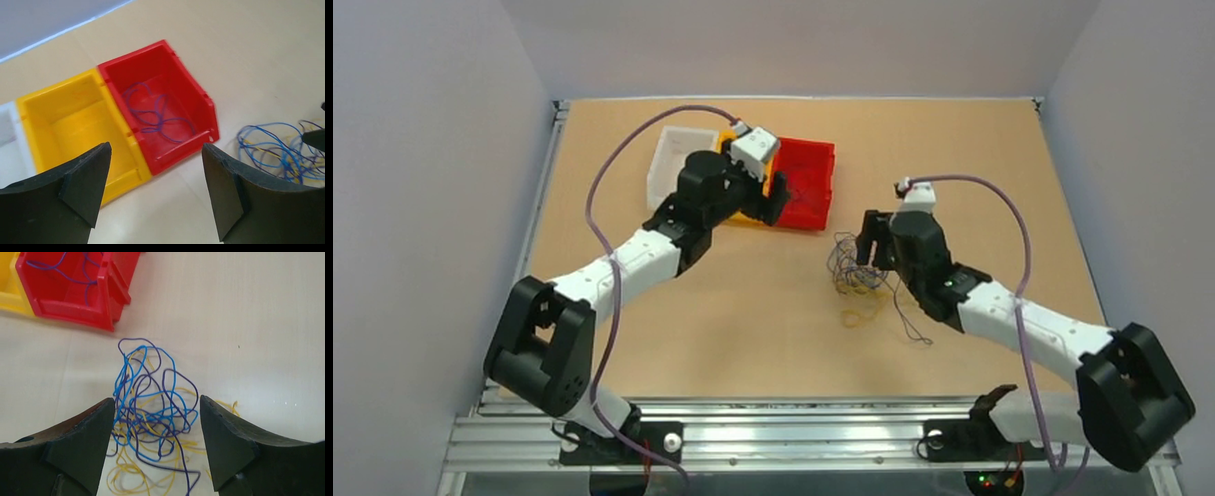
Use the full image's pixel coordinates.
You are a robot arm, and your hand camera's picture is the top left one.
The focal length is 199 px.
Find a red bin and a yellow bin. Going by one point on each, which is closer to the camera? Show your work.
Red bin: pixel (193, 97), depth ≈ 31.0 cm
Yellow bin: pixel (72, 122), depth ≈ 34.5 cm
Comparison: 31.0 < 34.5
Answer: red bin
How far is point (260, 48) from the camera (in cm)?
42.4
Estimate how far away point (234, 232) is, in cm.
8.6
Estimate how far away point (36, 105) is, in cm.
28.7
